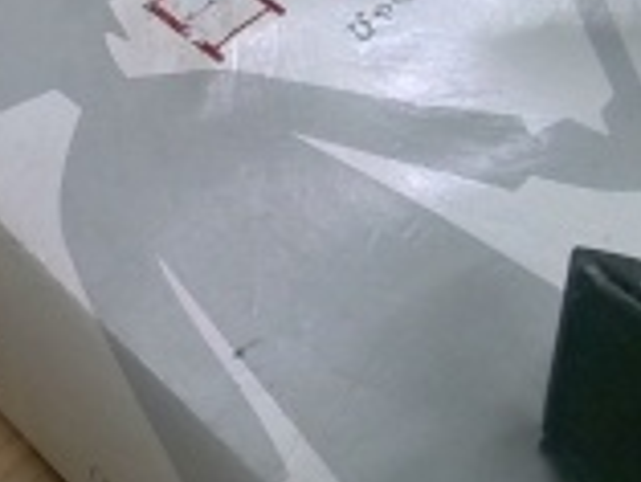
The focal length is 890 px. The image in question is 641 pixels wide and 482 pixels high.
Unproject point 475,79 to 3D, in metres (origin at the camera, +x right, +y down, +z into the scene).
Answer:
(0.021, -0.023, 0.138)

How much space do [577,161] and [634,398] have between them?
0.051m

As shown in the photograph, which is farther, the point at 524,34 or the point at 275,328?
the point at 524,34

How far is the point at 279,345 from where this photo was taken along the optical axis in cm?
11.6

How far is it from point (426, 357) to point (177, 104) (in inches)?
2.09

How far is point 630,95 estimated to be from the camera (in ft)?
0.469

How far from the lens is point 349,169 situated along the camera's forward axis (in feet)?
0.400

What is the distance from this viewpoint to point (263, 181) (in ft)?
0.420

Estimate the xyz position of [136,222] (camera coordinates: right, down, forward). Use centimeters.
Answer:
(-2.5, -0.3, 12.0)

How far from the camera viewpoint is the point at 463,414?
0.344 ft

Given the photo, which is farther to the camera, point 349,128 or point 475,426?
point 349,128

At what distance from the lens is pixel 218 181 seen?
0.126 metres

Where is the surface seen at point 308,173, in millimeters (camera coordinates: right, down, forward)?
(-2, -9, 125)

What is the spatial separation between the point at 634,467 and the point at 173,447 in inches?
2.02

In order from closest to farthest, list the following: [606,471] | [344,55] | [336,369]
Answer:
[606,471], [336,369], [344,55]

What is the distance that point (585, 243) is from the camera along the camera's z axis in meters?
0.124

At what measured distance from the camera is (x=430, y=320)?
110mm

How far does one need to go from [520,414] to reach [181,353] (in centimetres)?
4.0

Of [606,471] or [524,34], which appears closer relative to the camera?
[606,471]

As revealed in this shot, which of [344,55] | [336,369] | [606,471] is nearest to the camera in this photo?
[606,471]

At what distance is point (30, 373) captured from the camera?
0.120 m

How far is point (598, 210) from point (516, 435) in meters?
0.037

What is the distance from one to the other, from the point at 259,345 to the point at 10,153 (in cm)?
4.4
